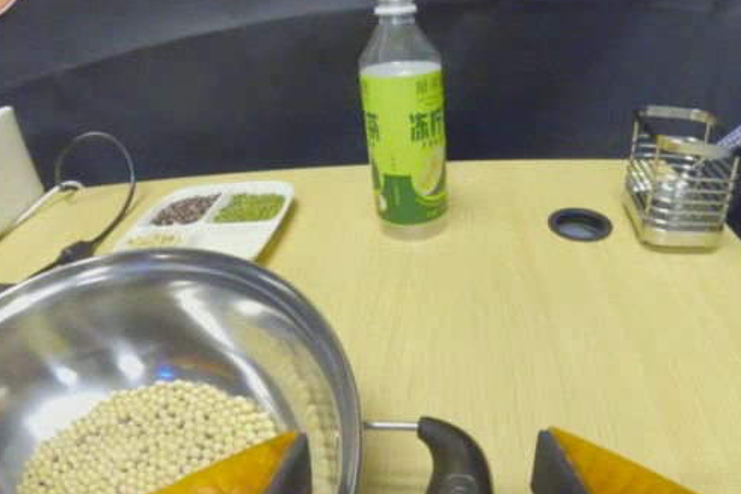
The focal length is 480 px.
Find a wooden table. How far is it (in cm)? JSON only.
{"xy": [596, 349], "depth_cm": 27.2}
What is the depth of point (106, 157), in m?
0.623
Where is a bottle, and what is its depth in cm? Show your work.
Pixel: (403, 115)
Edges: (362, 114), (443, 105)
Size in the image = √((443 − 362)² + (114 − 105)²) = 81 px
Actual size ≈ 6.0 cm
Depth = focal length × actual size / size in the image = 480 × 6.0 / 81 = 35.6 cm
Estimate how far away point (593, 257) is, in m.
0.357
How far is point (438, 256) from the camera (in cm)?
37.2
